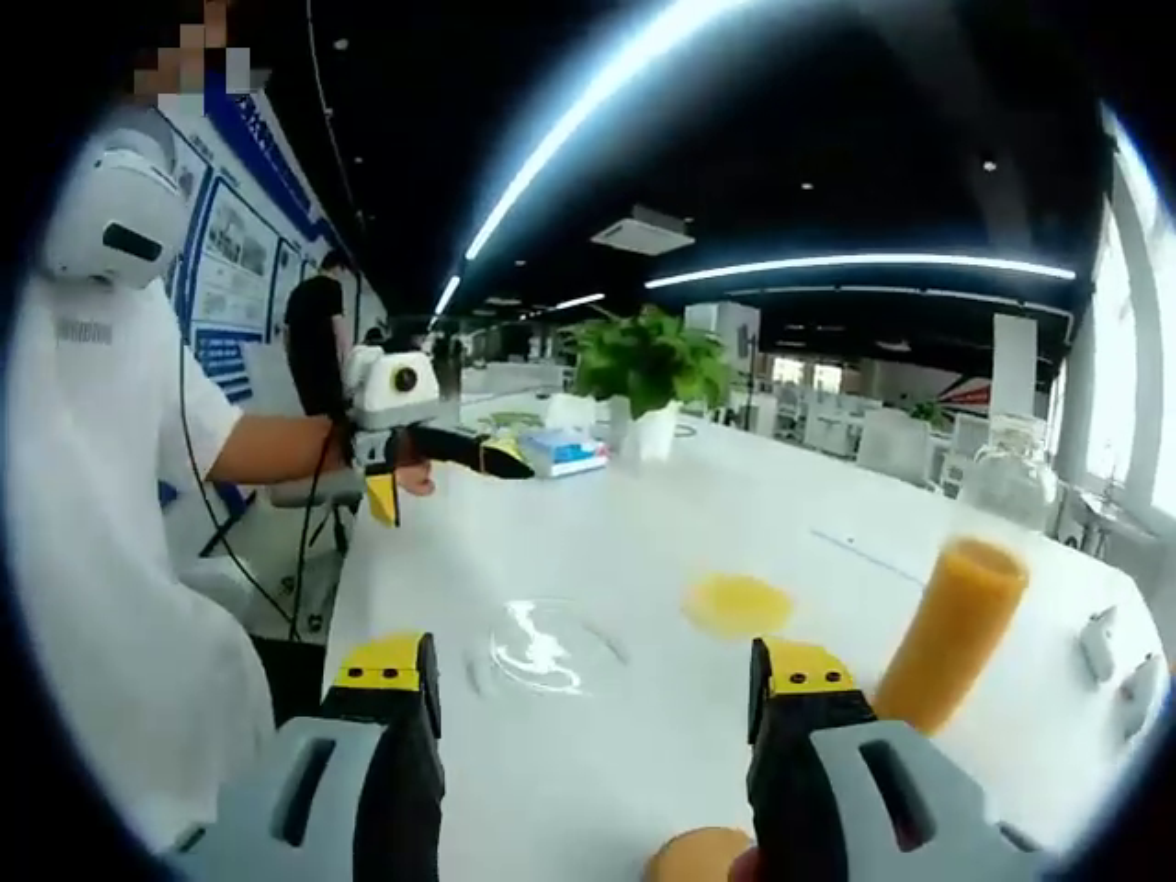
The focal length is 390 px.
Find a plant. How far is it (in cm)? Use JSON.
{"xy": [647, 359], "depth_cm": 69.9}
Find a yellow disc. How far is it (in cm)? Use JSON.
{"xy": [732, 607], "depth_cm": 31.2}
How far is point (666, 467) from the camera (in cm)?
77.4
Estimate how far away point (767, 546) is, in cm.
44.0
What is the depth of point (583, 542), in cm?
41.8
